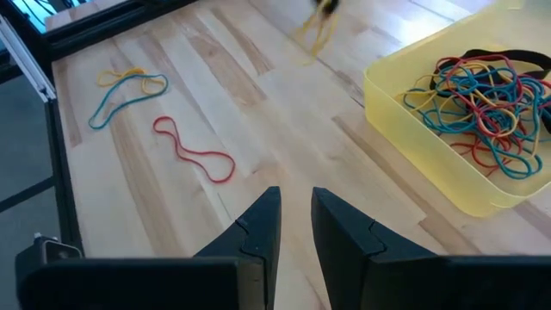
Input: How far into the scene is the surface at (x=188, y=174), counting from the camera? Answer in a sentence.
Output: Relative to the camera, the surface at (x=188, y=174) sits at a depth of 33.3 cm.
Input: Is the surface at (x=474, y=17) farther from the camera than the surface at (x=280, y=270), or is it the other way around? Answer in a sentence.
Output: For the surface at (x=474, y=17) versus the surface at (x=280, y=270), the deeper object is the surface at (x=474, y=17).
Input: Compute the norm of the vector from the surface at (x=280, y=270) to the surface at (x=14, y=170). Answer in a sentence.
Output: The 3D distance between the surface at (x=280, y=270) and the surface at (x=14, y=170) comes to 185.2 cm.
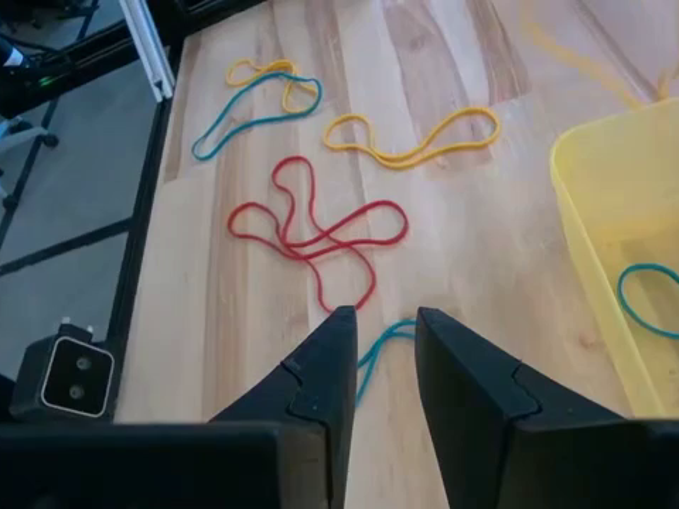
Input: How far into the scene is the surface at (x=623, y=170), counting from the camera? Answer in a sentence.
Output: Relative to the camera, the surface at (x=623, y=170) sits at a depth of 21.7 cm.
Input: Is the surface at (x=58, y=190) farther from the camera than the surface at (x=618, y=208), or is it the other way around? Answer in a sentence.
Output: For the surface at (x=58, y=190) versus the surface at (x=618, y=208), the deeper object is the surface at (x=58, y=190).
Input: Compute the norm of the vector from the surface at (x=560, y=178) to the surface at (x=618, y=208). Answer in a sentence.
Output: The 3D distance between the surface at (x=560, y=178) and the surface at (x=618, y=208) comes to 5.0 cm.
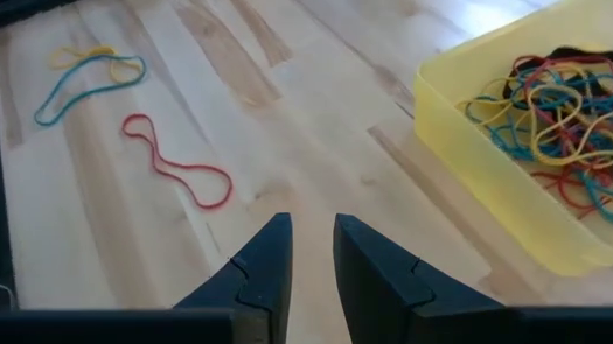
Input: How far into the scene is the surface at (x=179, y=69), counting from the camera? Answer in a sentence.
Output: Relative to the camera, the surface at (x=179, y=69) sits at a depth of 41.3 cm.
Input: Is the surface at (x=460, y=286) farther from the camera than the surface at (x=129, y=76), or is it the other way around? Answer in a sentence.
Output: For the surface at (x=460, y=286) versus the surface at (x=129, y=76), the deeper object is the surface at (x=129, y=76).
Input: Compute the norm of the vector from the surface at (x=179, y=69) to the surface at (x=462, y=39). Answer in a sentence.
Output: The 3D distance between the surface at (x=179, y=69) and the surface at (x=462, y=39) comes to 31.2 cm.
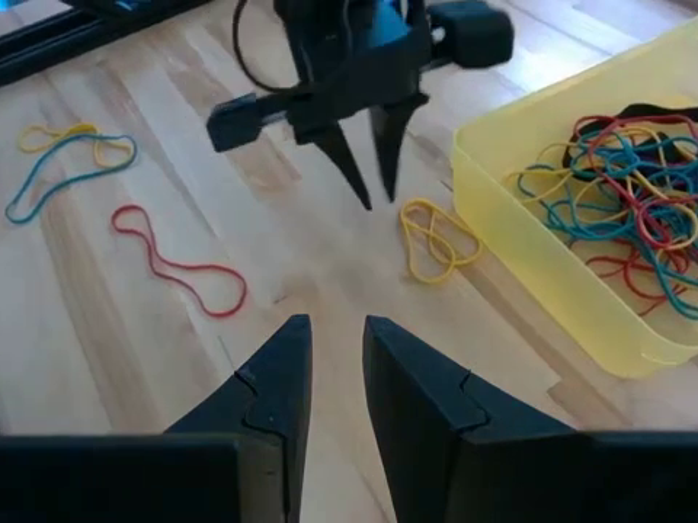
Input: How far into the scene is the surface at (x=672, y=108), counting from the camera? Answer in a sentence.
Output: Relative to the camera, the surface at (x=672, y=108) sits at a depth of 41.6 cm.
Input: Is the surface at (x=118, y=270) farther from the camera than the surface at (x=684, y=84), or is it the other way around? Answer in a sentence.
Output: For the surface at (x=118, y=270) versus the surface at (x=684, y=84), the deeper object is the surface at (x=684, y=84).
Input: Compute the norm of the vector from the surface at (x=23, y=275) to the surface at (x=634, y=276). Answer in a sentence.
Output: The 3D distance between the surface at (x=23, y=275) and the surface at (x=634, y=276) comes to 44.5 cm.
